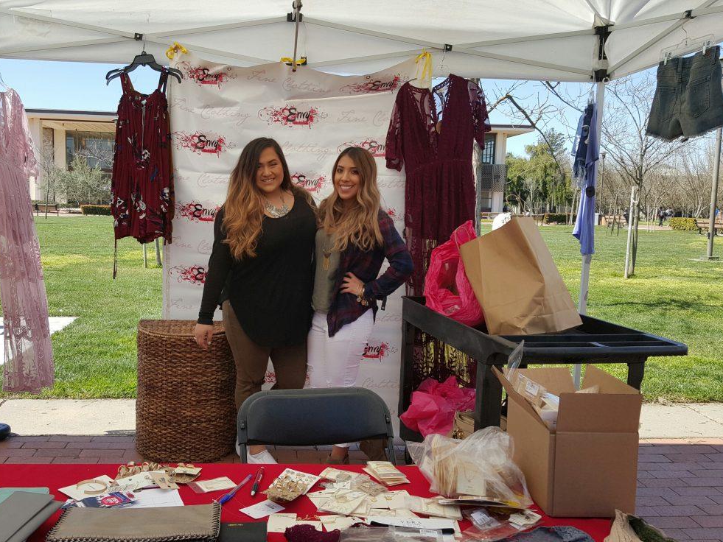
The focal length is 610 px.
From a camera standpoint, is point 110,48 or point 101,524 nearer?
point 101,524

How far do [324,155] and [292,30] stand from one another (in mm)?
807

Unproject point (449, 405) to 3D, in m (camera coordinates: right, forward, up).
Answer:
(0.44, 3.14, -0.68)

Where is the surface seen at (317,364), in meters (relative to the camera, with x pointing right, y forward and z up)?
(-0.23, 3.18, -0.49)

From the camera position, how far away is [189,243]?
3.88m

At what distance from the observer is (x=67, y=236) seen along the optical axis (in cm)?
1693

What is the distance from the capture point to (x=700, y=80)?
3.38 m

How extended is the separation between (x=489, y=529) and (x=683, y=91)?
3.09m

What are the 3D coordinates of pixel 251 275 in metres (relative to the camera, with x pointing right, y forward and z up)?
(-0.55, 3.04, -0.02)

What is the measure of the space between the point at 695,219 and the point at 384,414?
2828 centimetres

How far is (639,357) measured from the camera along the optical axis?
2094 mm

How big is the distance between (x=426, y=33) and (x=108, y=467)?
3.30 m

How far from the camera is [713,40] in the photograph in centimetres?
334

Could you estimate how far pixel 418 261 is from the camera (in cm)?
385

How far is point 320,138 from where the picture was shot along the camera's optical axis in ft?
13.0

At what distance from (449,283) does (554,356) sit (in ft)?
2.90

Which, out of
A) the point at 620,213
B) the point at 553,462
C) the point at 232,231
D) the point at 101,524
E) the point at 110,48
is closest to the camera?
the point at 101,524

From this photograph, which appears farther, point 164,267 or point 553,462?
point 164,267

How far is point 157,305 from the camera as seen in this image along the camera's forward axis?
29.7ft

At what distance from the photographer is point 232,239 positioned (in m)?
2.96

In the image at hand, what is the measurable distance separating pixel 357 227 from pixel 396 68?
142 centimetres

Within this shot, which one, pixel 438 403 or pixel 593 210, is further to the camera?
pixel 593 210

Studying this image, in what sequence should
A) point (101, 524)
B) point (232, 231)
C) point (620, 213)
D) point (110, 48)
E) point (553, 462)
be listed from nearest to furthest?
point (101, 524) → point (553, 462) → point (232, 231) → point (110, 48) → point (620, 213)
